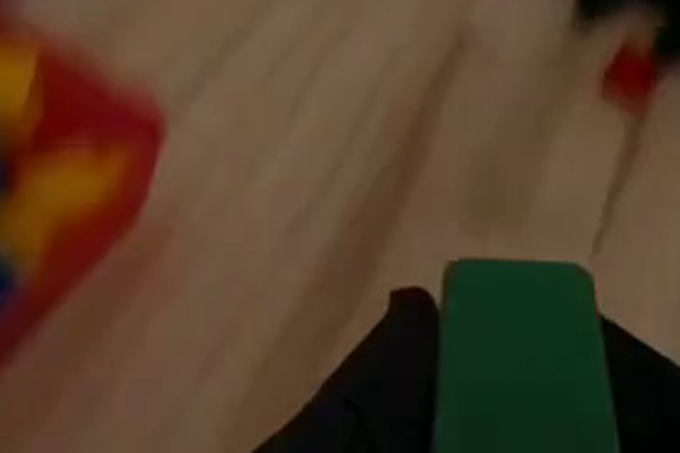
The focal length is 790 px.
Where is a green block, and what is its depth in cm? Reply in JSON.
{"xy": [525, 398], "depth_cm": 7.2}
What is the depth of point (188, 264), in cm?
41.0
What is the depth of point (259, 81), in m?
0.484
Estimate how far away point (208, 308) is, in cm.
40.1
